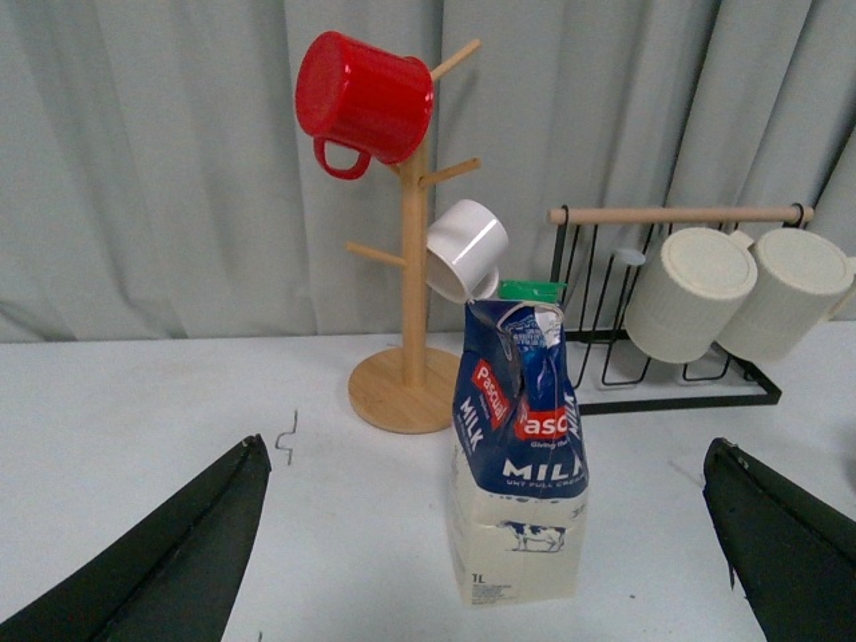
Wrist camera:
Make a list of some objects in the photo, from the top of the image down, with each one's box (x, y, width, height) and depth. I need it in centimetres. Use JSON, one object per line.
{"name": "red mug", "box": [296, 31, 139, 148], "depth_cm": 33.8}
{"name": "wooden mug tree", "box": [345, 39, 136, 394], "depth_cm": 50.8}
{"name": "white mug", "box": [427, 199, 81, 105], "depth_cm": 45.5}
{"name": "black metal dish rack", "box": [550, 206, 232, 209], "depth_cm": 60.4}
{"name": "white mug", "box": [625, 227, 132, 137], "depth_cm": 41.5}
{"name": "white mug", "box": [717, 227, 139, 134], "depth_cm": 41.5}
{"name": "milk carton", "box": [448, 301, 140, 305], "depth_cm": 26.4}

